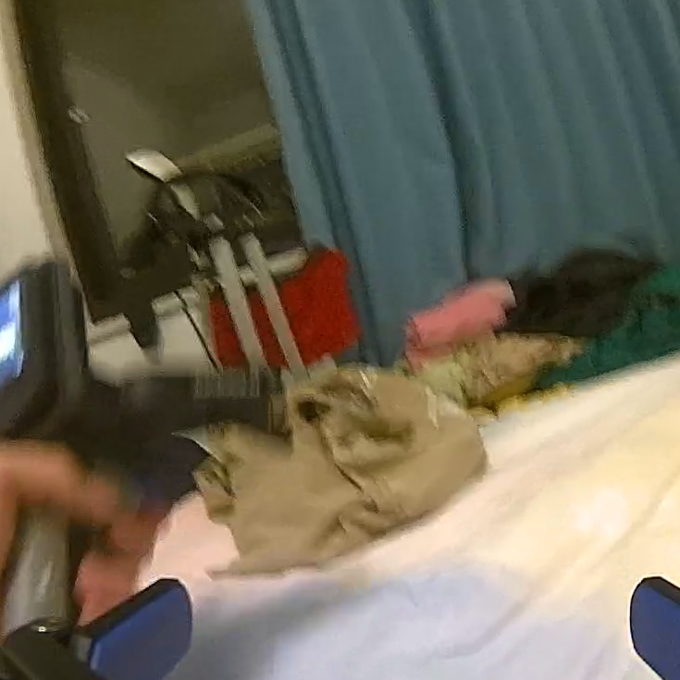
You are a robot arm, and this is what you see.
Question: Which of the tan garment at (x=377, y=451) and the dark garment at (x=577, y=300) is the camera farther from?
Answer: The dark garment.

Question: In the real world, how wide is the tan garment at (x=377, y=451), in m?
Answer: Approx. 0.242 m.

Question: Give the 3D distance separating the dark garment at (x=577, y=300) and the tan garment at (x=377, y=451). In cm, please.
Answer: Approx. 90.5 cm.

